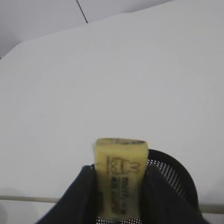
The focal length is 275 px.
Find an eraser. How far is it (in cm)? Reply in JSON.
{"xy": [121, 173], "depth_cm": 10.6}
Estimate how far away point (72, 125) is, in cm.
43.5
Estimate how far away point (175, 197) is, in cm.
8.9
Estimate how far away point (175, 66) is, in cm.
45.0
